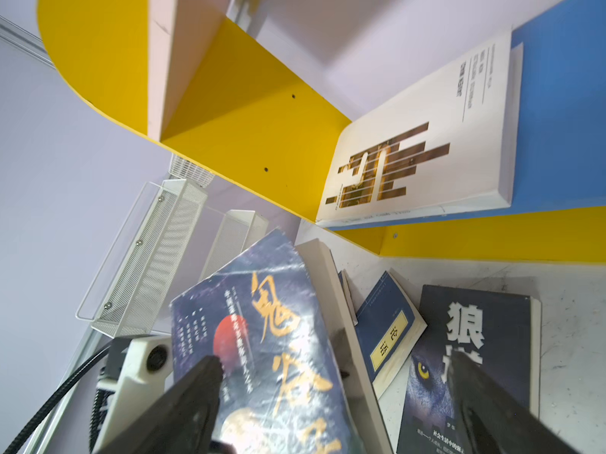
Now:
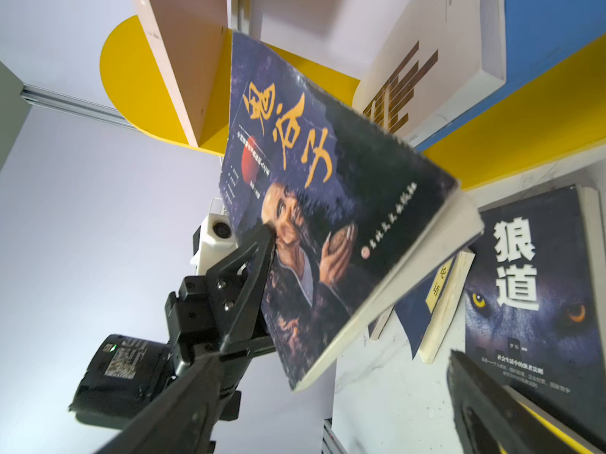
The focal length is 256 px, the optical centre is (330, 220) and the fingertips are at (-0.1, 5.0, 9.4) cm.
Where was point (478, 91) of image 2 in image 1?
[485, 203]
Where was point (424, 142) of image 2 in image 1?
[415, 219]
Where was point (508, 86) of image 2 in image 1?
[511, 209]
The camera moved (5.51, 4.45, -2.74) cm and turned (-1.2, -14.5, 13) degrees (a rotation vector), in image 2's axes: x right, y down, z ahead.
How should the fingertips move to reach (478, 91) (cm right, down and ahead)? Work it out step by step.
Match in image 1: (485, 203)
Lens distortion: small
With the camera's turn undone = (485, 203) rotated by (1.2, 14.5, -13) degrees = (581, 143)
Parallax in x = 581 − 478 = 103 px
Pixels from centre = 581 − 330 = 251 px
Depth = (focal length × move right − pixels from centre × move ahead) ÷ parallax = (256 × 5.51 − 251 × (-2.74)) ÷ 103 = (1410.56 − (-687.74)) ÷ 103 = 2098.3 ÷ 103 = 20.4 cm
Right of the camera ≈ 11.8 cm
Down from the camera ≈ -9.7 cm
Offset = (right, down, depth) − fingertips = (11.8, -9.7, 20.4) − (-0.1, 5.0, 9.4) = (11.9, -14.7, 11.0) cm
Between the fingers? no
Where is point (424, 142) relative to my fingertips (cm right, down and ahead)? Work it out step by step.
Match in image 1: (415, 219)
Lens distortion: small
With the camera's turn undone = (415, 219) rotated by (1.2, 14.5, -13) degrees = (491, 184)
Parallax in x = 491 − 424 = 67 px
Pixels from centre = 491 − 330 = 161 px
Depth = (focal length × move right − pixels from centre × move ahead) ÷ parallax = (256 × 5.51 − 161 × (-2.74)) ÷ 67 = (1410.56 − (-441.14)) ÷ 67 = 1851.7 ÷ 67 = 27.6 cm
Right of the camera ≈ 10.2 cm
Down from the camera ≈ -7.8 cm
Offset = (right, down, depth) − fingertips = (10.2, -7.8, 27.6) − (-0.1, 5.0, 9.4) = (10.3, -12.8, 18.2) cm
Between the fingers? no
